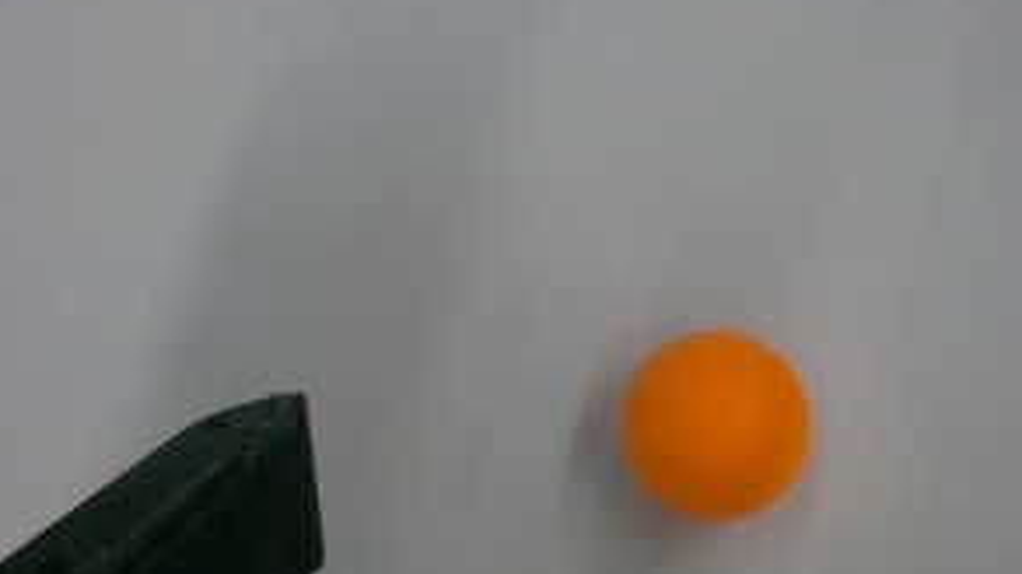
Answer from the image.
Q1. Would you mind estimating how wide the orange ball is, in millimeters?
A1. 39

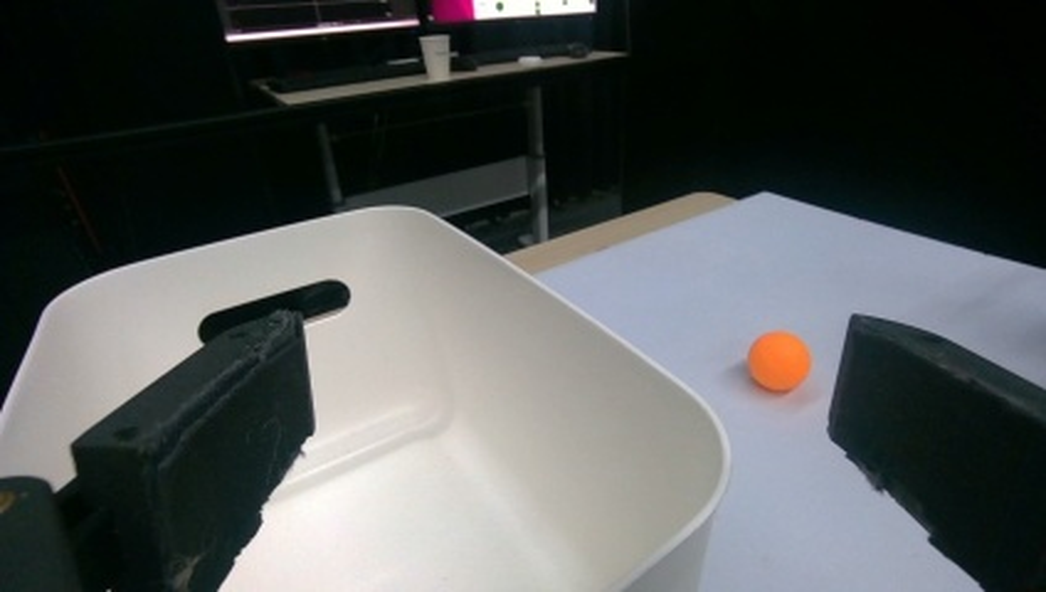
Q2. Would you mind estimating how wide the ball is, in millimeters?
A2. 43

